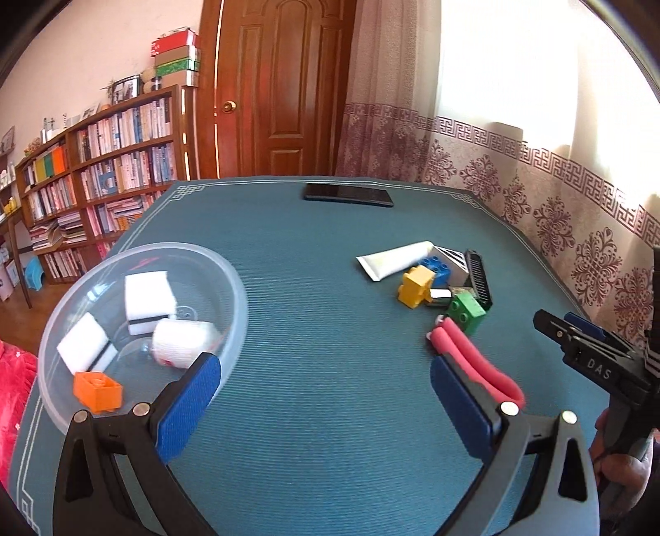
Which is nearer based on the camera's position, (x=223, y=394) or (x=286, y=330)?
(x=223, y=394)

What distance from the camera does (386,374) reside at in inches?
7.42

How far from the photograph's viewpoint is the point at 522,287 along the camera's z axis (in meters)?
0.284

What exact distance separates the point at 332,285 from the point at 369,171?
72.3 centimetres

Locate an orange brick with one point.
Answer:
(98,391)

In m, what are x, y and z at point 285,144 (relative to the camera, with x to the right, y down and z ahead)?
(-0.212, -0.735, 1.201)

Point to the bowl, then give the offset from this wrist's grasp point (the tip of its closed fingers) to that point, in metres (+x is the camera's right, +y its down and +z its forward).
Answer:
[237,285], offset (-0.074, -0.032, 0.075)

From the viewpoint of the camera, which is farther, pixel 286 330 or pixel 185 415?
pixel 286 330

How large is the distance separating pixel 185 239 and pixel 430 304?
12.83 inches

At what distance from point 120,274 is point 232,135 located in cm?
121.2

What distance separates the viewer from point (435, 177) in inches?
24.32

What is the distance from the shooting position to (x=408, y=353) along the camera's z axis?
8.02 inches

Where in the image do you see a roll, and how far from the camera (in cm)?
[182, 342], 15.2 cm

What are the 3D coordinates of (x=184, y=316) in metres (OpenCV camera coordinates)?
(-0.132, 0.033, 0.211)

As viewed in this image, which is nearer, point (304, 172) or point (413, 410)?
point (413, 410)

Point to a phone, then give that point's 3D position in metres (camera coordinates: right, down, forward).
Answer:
(349, 195), at (0.044, -0.160, 0.450)

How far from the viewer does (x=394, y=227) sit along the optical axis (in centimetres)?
38.0

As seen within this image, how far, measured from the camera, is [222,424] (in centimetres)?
14.6

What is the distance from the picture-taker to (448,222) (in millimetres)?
420

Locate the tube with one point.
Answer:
(394, 260)

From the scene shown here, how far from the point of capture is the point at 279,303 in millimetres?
240

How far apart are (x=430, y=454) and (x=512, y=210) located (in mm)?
548
